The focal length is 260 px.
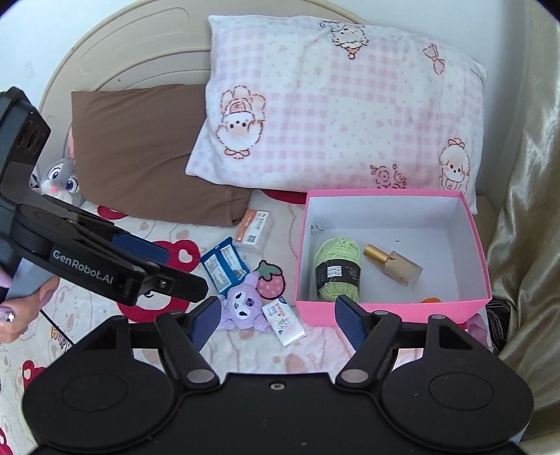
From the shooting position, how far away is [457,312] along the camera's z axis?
30.5cm

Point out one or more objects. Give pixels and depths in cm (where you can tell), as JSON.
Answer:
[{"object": "open pink cardboard box", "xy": [391, 309]}, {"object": "small white printed packet", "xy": [283, 320], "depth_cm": 41.0}, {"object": "purple plush toy", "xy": [242, 308], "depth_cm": 42.3}, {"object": "green yarn skein", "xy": [335, 267], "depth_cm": 38.2}, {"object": "gold-capped glass bottle", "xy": [393, 267]}]

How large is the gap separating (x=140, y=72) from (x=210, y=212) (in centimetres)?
47.0

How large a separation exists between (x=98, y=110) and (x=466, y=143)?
941 millimetres

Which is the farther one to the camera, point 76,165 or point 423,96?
point 76,165

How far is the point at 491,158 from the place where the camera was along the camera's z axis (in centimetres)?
63.9

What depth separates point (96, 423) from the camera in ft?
0.112

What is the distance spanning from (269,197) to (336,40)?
15.02 inches

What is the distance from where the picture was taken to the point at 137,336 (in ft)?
0.264

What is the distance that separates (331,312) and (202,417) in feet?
1.047

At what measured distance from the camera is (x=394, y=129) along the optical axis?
1.485ft

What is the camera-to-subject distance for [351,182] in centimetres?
51.3

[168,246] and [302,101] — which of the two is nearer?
[302,101]

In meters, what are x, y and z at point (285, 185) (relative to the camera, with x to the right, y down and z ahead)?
(0.017, -0.117, 0.529)

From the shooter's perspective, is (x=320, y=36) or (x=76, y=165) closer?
(x=320, y=36)

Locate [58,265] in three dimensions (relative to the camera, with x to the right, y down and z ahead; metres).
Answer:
(-0.102, 0.010, 0.090)

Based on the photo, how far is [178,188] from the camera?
0.561m

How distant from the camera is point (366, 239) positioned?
485 mm
